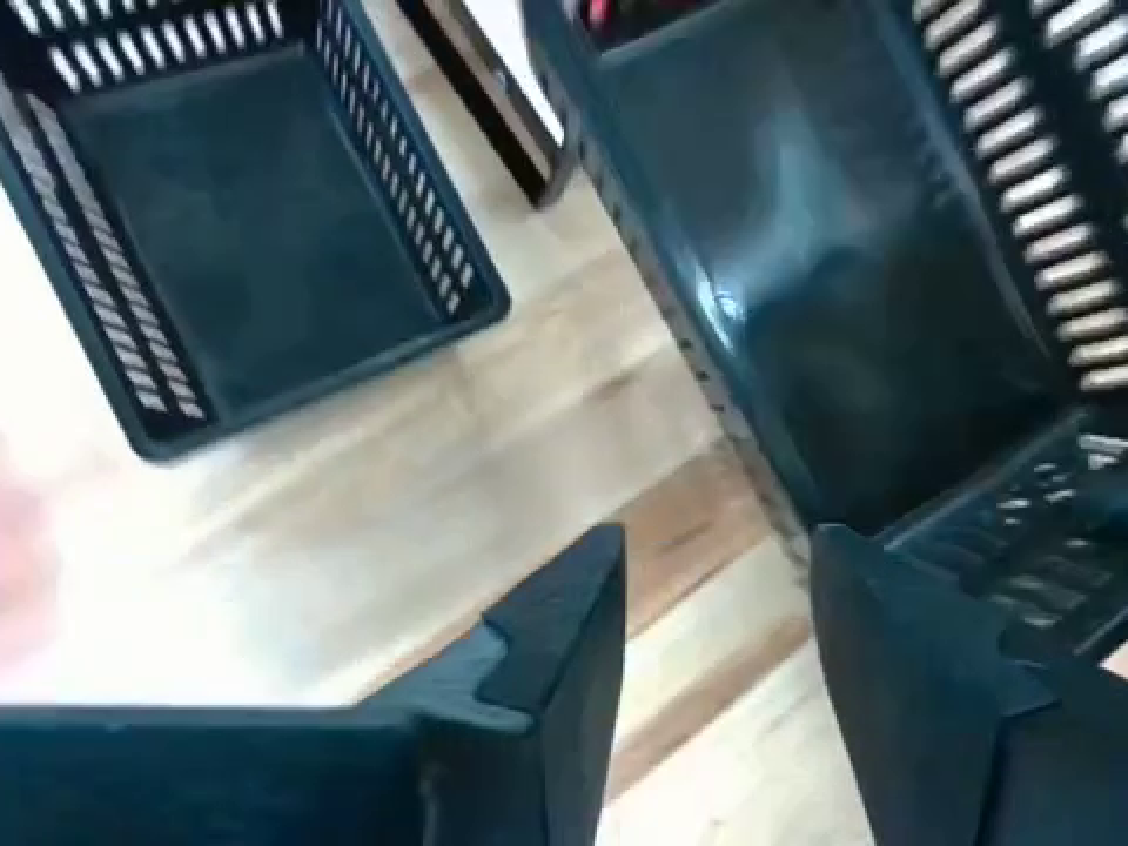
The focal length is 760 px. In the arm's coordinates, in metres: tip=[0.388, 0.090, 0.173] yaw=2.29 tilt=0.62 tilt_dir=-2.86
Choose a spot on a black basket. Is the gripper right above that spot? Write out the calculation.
Black basket: at (259, 245)
Where the gripper would land: (547, 582)
Gap right in the picture ≈ -0.109 m
Gap up in the picture ≈ 0.120 m
Picture right, in the arm's axes = (cos(yaw), sin(yaw)) = (cos(2.29), sin(2.29)) = (-0.659, 0.752)
Picture up, in the arm's axes = (-sin(yaw), cos(yaw)) = (-0.752, -0.659)
Move = gap right * picture right + gap up * picture up = -0.109 * (-0.659, 0.752) + 0.120 * (-0.752, -0.659) = (-0.018, -0.161) m
Goal = tip + move = (0.388, 0.090) + (-0.018, -0.161) = (0.370, -0.071) m
Distance to move = sqrt((-0.018)^2 + (-0.161)^2) = 0.162 m
Lined up (within 0.02 m)? 0.162 >= 0.02, so no
